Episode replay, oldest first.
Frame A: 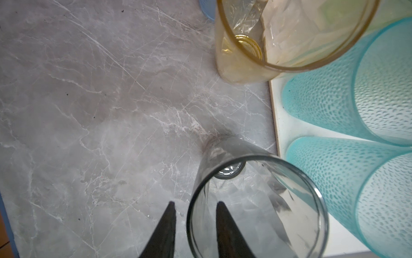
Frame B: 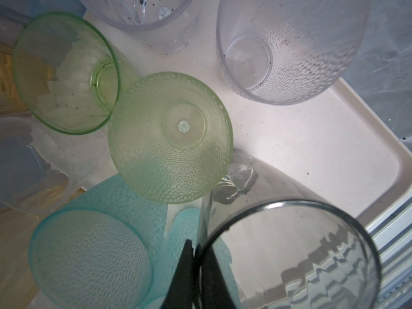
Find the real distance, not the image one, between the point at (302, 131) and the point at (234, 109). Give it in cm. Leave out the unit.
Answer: 8.3
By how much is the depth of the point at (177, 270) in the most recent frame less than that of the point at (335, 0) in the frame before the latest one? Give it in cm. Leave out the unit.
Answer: 2.6
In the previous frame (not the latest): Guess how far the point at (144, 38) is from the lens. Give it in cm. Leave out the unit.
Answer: 21.1
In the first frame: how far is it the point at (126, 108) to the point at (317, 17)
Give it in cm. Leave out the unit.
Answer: 23.2
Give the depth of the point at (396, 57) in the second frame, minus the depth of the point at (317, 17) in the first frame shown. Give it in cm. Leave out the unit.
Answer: 7.6
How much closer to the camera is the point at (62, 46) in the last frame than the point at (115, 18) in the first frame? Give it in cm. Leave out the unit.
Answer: 8.1
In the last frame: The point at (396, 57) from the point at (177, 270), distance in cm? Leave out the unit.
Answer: 27.8
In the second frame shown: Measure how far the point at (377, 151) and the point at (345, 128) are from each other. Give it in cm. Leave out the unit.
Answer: 4.8
